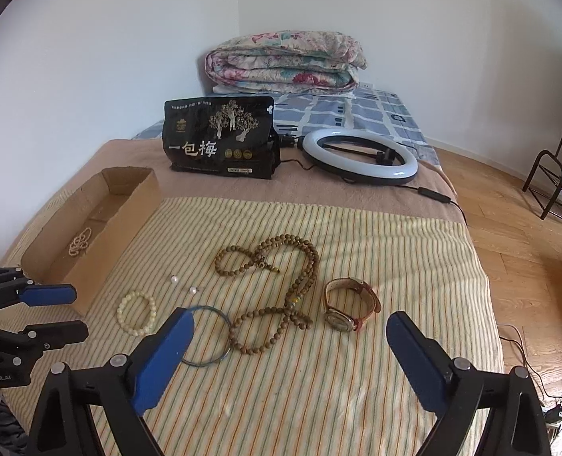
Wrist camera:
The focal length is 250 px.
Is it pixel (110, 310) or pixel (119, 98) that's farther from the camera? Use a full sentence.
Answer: Of pixel (110, 310) and pixel (119, 98), the more distant from the viewpoint is pixel (119, 98).
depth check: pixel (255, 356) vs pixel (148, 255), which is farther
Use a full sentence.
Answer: Between pixel (255, 356) and pixel (148, 255), the one lying at greater depth is pixel (148, 255).
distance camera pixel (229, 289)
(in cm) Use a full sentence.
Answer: Pixel (229, 289) sits 27.0 centimetres from the camera.
